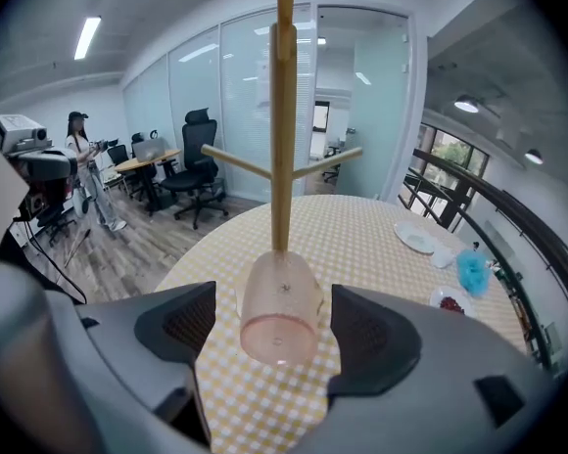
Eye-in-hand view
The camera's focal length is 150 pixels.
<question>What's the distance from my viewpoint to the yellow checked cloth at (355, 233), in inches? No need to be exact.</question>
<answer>16 in, roughly.</answer>
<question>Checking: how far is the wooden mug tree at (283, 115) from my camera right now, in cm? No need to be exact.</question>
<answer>I'd say 9 cm.</answer>
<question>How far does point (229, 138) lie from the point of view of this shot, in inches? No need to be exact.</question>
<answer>It's 63 in away.</answer>
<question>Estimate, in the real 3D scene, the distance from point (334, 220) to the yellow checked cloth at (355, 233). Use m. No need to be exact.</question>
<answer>I get 0.07 m.</answer>
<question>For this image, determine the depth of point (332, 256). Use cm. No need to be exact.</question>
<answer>Depth: 33 cm.</answer>
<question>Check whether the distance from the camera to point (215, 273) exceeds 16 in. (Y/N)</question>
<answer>N.</answer>
